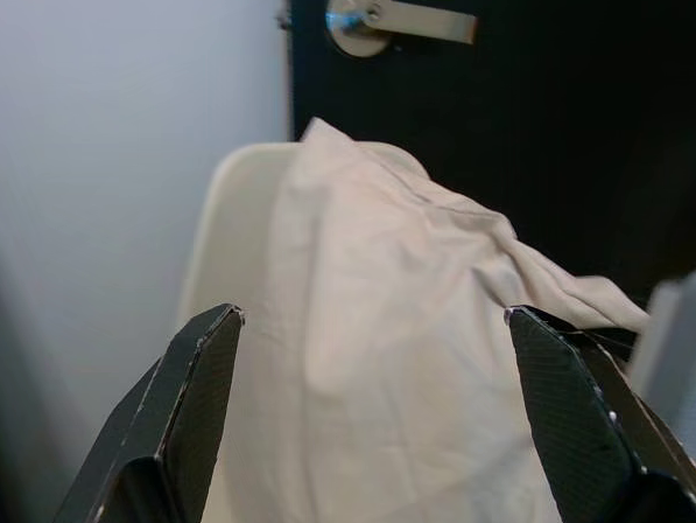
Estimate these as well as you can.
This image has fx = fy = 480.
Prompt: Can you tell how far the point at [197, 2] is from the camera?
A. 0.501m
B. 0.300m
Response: A

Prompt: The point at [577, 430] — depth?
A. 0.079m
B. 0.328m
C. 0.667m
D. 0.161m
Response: A

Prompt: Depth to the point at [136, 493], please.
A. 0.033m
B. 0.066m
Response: B

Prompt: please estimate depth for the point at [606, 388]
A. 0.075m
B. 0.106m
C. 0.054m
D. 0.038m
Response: A

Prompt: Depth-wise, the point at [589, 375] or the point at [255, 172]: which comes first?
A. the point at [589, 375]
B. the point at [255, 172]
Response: A

